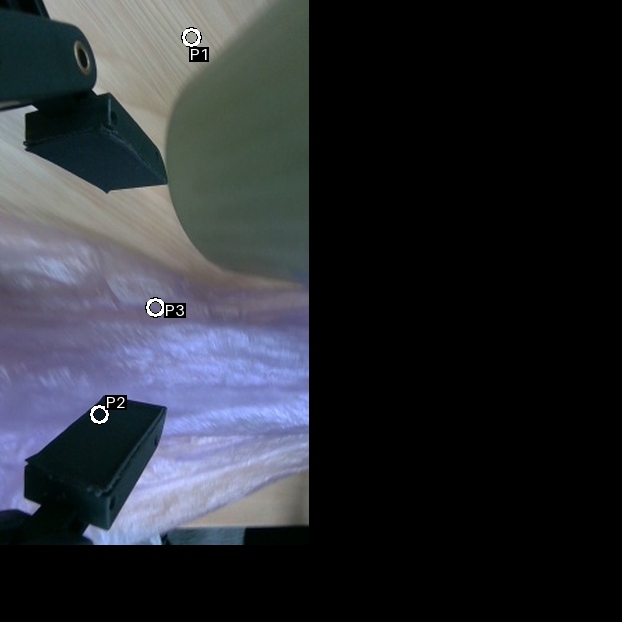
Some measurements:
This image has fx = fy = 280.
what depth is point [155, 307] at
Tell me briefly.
Around 18.5cm.

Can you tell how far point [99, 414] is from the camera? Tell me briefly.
I'd say 9.1cm.

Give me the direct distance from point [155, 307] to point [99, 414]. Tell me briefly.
They're about 9.9cm apart.

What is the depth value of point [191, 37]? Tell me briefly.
Its depth is about 19.0cm.

